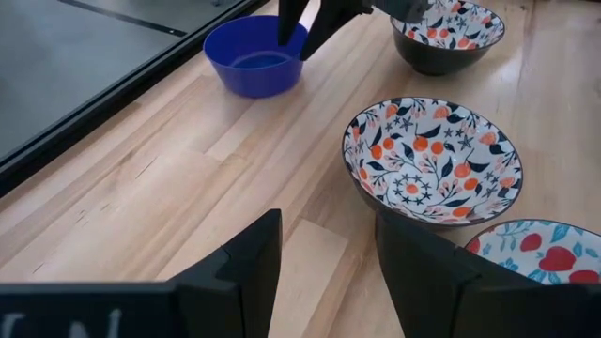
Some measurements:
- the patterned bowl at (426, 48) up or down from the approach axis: up
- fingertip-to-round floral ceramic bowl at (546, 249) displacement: right: 13.6 cm, down: 5.1 cm, forward: 5.9 cm
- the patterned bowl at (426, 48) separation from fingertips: 27.0 cm
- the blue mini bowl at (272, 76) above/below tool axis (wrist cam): up: 4.1 cm
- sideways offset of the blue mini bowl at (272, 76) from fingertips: left: 4.3 cm
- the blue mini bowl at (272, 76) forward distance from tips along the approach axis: 23.9 cm
